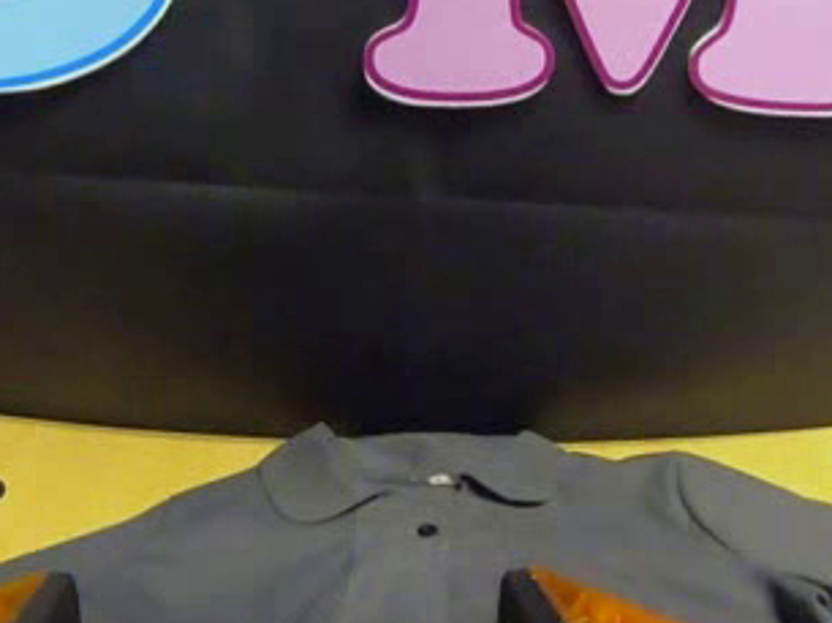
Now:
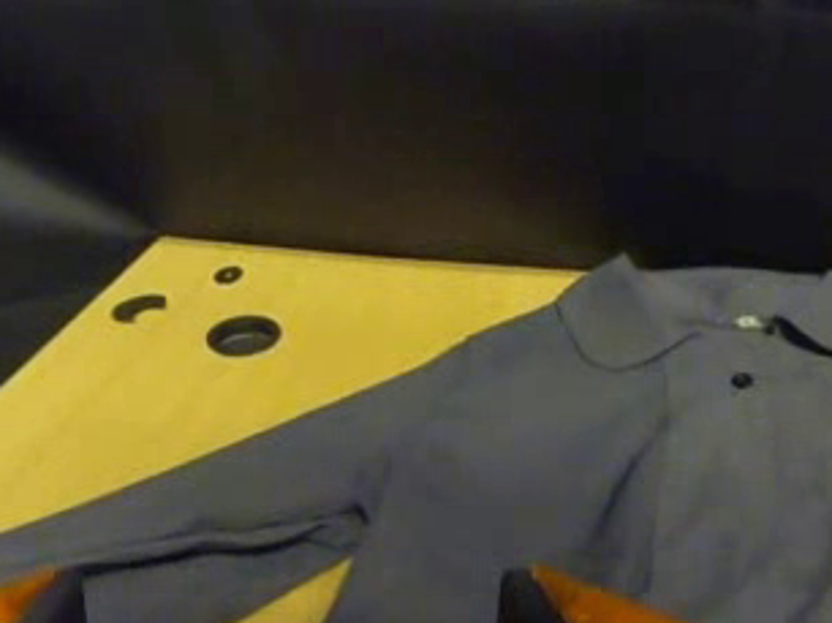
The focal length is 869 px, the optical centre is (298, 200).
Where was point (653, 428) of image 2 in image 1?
[338, 571]
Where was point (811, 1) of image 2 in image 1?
[470, 186]
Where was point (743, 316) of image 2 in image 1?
[435, 475]
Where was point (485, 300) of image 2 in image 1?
[191, 464]
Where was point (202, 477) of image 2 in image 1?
out of view
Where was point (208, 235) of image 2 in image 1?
out of view
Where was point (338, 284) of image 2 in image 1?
[59, 449]
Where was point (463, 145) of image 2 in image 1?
[160, 321]
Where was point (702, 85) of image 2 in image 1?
[373, 265]
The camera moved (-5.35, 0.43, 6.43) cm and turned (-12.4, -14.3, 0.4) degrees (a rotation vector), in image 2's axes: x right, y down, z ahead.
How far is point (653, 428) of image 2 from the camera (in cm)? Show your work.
Match in image 1: (338, 571)
Lens distortion: too large to triangulate
Depth by eye: about 45.1 cm
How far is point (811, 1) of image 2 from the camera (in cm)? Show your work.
Match in image 1: (470, 186)
Lens distortion: too large to triangulate
Depth by eye: about 42.4 cm
